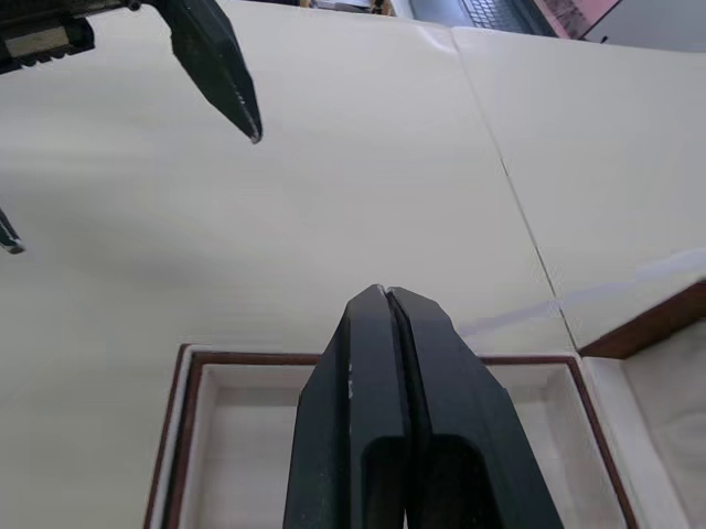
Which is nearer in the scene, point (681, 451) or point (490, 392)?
point (490, 392)

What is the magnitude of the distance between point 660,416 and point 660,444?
11 millimetres

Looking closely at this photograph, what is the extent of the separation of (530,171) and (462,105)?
0.313 feet

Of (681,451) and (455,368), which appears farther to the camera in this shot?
(681,451)

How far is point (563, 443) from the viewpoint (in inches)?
7.13

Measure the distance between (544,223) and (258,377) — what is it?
0.249 meters

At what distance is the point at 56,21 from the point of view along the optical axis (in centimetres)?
16.0

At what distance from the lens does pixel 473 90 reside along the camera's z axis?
1.392ft

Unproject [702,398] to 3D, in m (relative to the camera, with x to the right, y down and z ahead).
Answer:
(0.131, 0.049, 0.159)

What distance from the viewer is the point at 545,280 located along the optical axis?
29.0cm

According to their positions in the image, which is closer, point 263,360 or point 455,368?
point 455,368

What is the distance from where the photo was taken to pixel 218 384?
6.85 inches

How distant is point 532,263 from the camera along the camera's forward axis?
0.297m

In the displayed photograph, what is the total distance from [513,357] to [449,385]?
0.133m

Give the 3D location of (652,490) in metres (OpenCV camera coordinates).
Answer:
(0.114, 0.085, 0.161)

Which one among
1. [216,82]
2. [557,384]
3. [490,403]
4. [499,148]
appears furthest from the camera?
[499,148]

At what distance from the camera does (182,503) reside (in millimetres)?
134

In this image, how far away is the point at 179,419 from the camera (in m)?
0.149

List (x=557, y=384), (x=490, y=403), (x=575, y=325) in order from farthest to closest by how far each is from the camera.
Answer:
(x=575, y=325) > (x=557, y=384) > (x=490, y=403)

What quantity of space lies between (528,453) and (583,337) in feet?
0.772

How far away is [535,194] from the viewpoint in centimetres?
34.4

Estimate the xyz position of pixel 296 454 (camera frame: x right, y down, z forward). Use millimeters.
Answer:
(-8, 27, 60)

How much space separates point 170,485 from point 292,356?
5.9cm
